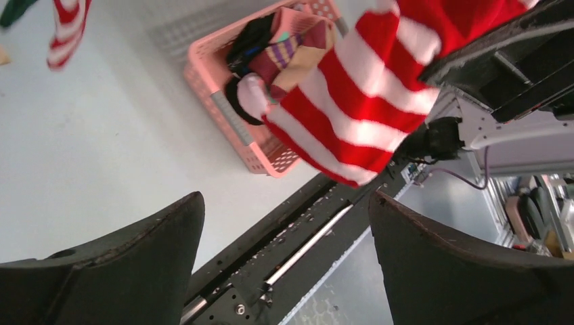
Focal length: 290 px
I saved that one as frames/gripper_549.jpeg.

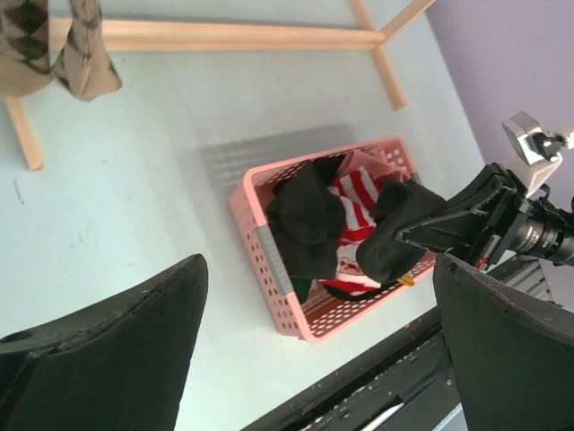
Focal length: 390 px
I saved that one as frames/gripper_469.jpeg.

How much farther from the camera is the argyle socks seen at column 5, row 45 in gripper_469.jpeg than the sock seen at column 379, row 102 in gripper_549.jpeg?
6.5 inches
